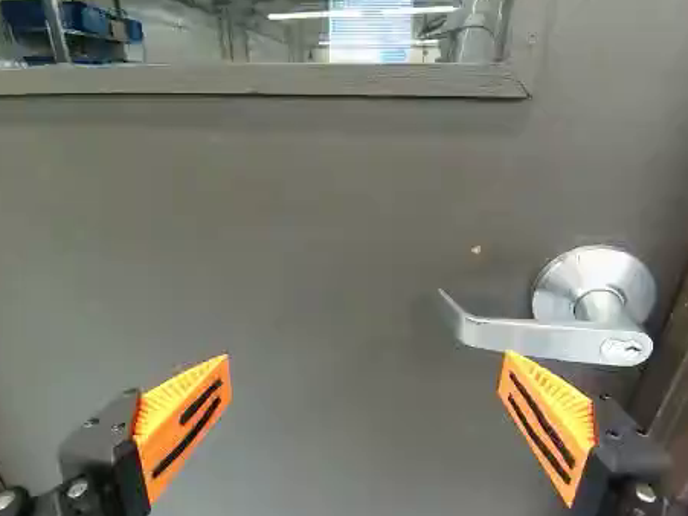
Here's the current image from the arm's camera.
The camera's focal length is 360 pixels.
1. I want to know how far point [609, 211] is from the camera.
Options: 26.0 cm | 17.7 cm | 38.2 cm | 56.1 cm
26.0 cm
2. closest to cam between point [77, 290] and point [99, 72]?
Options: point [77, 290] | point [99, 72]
point [99, 72]
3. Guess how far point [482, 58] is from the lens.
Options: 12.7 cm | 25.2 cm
25.2 cm
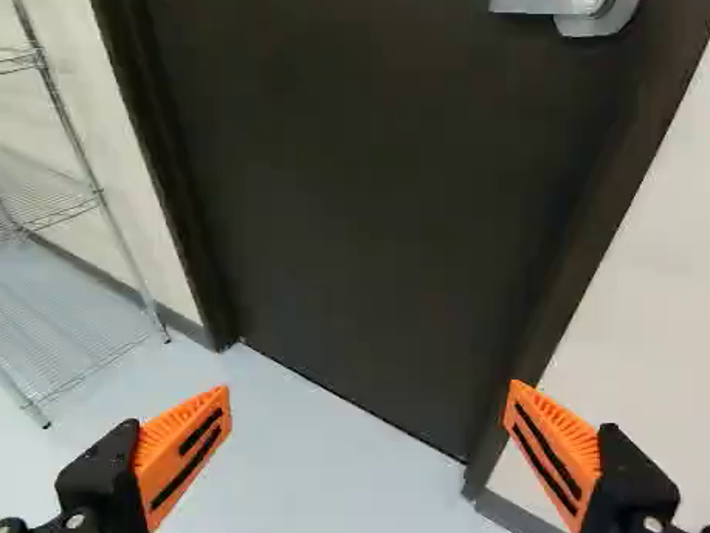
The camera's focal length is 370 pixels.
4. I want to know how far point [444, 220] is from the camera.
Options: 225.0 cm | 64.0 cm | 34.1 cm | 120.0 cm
64.0 cm
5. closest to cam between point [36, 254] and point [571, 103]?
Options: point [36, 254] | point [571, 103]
point [571, 103]
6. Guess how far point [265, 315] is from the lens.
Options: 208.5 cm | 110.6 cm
110.6 cm
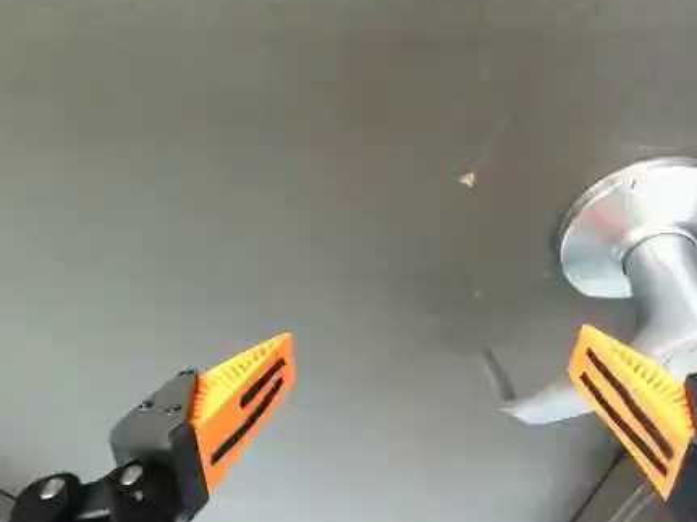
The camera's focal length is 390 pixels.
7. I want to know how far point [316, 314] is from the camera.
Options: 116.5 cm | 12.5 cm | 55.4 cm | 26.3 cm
26.3 cm
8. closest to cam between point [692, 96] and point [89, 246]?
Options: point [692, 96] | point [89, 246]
point [692, 96]
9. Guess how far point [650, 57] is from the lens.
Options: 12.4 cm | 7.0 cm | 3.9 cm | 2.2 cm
12.4 cm
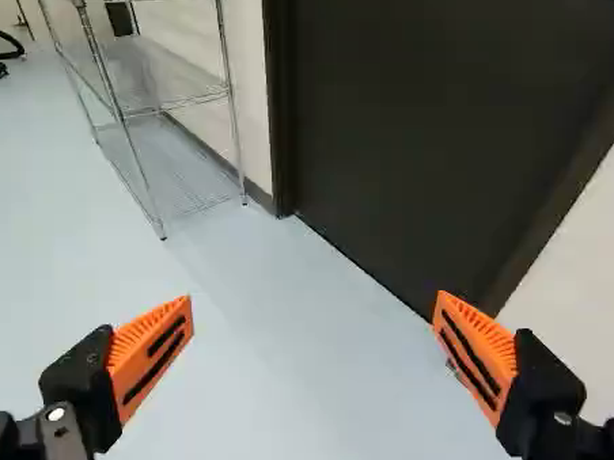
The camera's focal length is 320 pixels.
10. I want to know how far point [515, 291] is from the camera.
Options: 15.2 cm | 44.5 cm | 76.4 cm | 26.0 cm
76.4 cm
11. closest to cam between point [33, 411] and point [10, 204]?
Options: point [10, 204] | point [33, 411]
point [33, 411]
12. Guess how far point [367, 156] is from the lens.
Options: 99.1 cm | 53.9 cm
99.1 cm
